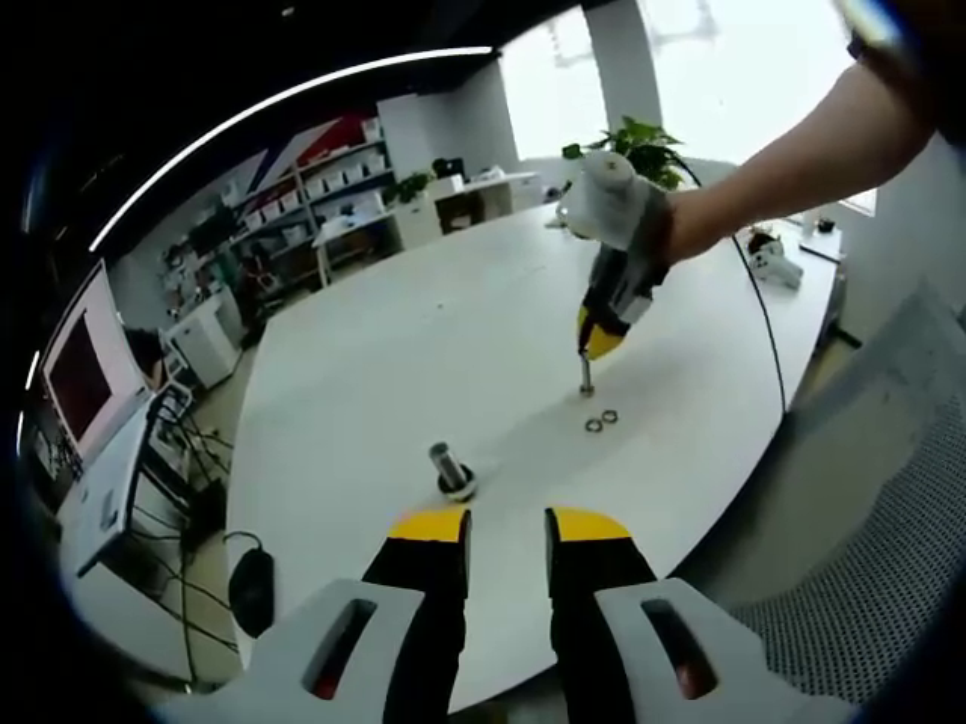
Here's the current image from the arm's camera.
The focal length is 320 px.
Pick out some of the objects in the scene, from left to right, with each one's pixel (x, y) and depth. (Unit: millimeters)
- white box: [314, 187]; 3634 mm
- white box: [372, 128]; 3603 mm
- white box: [376, 163]; 3894 mm
- green potted plant: [408, 189]; 2887 mm
- white cabinet: [417, 223]; 2644 mm
- white box: [449, 186]; 2672 mm
- white cabinet: [527, 192]; 3027 mm
- green potted plant: [642, 136]; 700 mm

